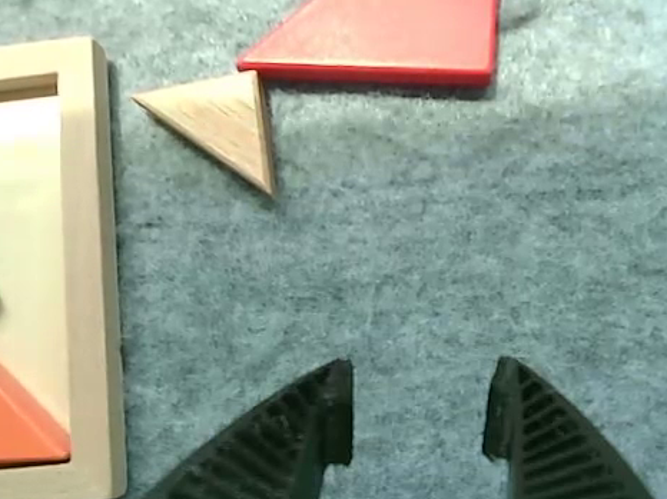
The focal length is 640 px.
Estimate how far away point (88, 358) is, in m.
0.162
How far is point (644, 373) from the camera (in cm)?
16.3
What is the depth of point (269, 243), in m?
0.173
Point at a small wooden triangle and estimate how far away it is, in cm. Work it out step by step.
Position in the image: (216, 113)
Edges: (202, 148), (253, 71)
Apparent size = sqrt((253 - 202)**2 + (148 - 71)**2) = 92 px
Physical size ~ 2.4 cm
Depth = focal length * physical size / apparent size = 640 * 2.4 / 92 = 16.7 cm
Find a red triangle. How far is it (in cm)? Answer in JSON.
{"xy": [407, 15], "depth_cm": 17.1}
